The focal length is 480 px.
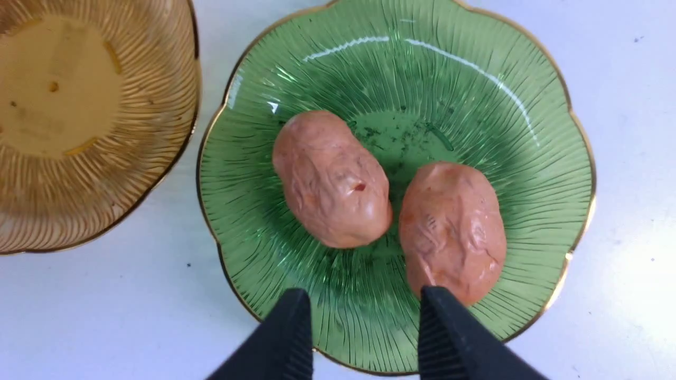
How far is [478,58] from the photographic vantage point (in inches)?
12.63

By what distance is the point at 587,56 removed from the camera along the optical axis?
0.346 metres

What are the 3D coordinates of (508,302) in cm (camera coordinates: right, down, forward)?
(10.6, 6.9, 31.8)

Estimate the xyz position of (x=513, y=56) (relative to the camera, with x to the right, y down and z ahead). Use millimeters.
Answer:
(108, -93, 314)

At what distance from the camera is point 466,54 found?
1.053ft

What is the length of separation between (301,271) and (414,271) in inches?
3.37

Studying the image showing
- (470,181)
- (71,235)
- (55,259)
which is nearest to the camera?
(470,181)

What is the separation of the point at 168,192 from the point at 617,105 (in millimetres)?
332

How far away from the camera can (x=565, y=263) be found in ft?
1.011

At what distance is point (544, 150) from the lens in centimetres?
32.4

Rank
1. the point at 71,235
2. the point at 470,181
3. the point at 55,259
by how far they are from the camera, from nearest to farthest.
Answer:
the point at 470,181
the point at 71,235
the point at 55,259

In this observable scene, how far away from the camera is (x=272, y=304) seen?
0.324m

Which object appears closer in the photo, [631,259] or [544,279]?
[544,279]

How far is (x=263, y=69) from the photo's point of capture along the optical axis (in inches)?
12.50

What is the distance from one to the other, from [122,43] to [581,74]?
1.090 feet

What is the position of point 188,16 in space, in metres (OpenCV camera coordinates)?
(-0.106, -0.122, 0.320)

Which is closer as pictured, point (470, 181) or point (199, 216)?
point (470, 181)

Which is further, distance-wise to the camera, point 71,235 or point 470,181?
point 71,235

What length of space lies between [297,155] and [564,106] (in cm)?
17.4

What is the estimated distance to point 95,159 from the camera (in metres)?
0.347

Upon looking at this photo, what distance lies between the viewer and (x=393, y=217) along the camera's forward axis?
1.139 feet

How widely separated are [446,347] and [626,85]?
12.77 inches

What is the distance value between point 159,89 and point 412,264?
21.6cm
